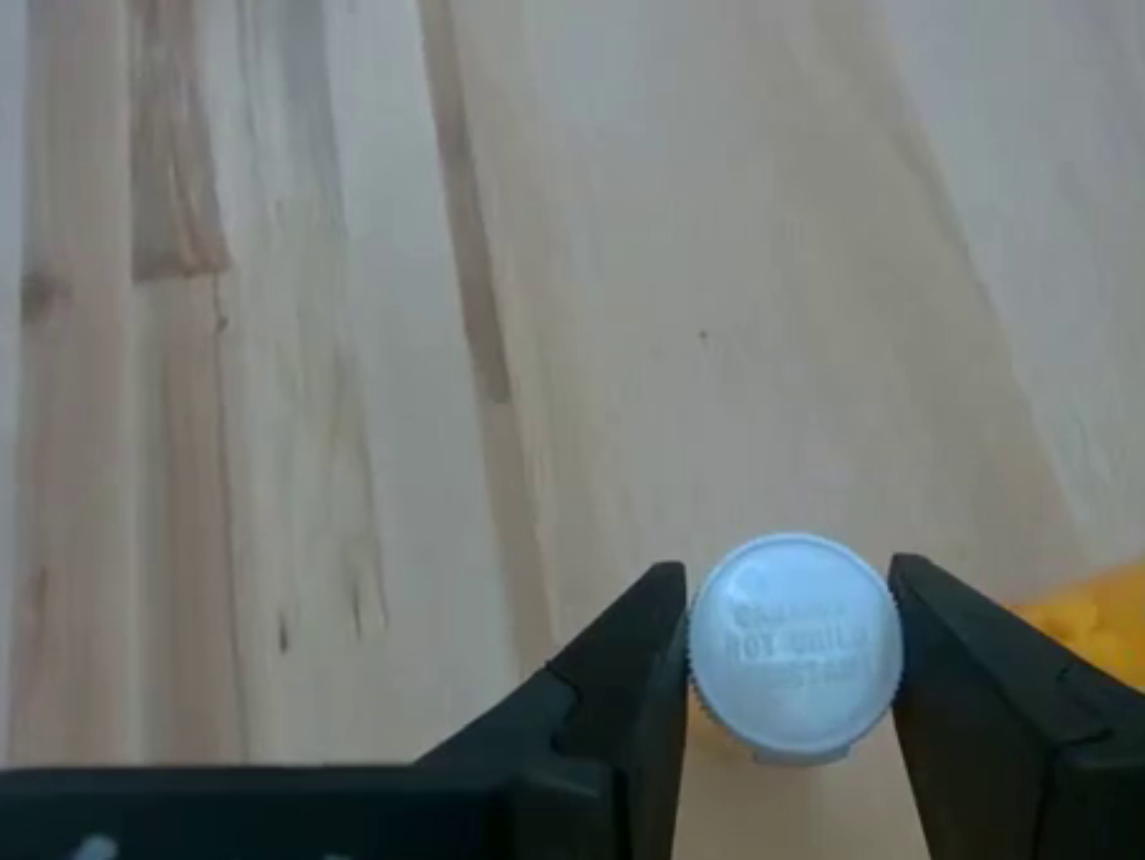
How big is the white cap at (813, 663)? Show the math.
Actual size ≈ 2.5 cm
Edge pixels: (716, 566), (873, 723)
Apparent size = sqrt((873 - 716)^2 + (723 - 566)^2) = 222 px
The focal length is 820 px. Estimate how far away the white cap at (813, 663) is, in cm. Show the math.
Distance from the camera = focal length * actual size / apparent size = 820 * 2.5 / 222 = 9.2 cm
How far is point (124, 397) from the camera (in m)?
0.320
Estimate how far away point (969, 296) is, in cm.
18.4
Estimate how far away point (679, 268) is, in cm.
18.2
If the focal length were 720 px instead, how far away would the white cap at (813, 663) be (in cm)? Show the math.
Distance from the camera = focal length * actual size / apparent size = 720 * 2.5 / 222 = 8.1 cm
